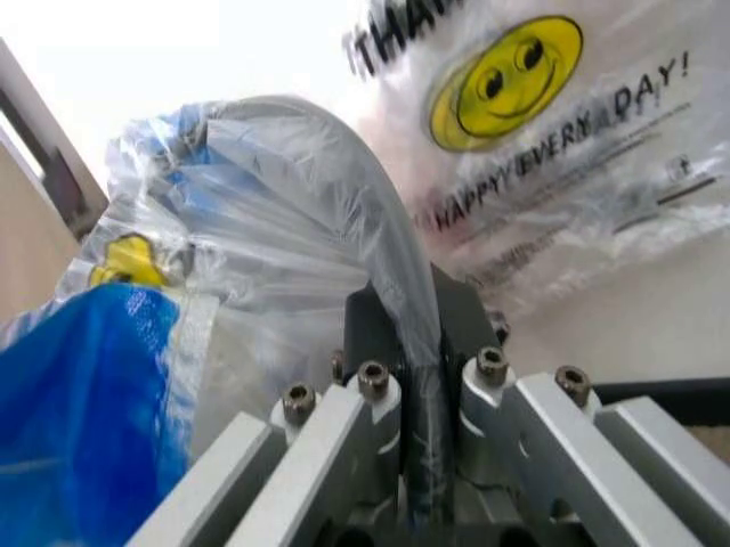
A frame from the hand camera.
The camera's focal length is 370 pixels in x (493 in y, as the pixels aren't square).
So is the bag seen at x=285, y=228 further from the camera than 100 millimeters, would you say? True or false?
true
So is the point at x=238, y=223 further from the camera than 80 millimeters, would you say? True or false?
true
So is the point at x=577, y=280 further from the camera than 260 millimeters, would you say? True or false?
true
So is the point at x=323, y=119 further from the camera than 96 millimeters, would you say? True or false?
true
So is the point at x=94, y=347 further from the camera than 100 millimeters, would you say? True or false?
true
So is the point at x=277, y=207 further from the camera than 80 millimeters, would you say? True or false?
true
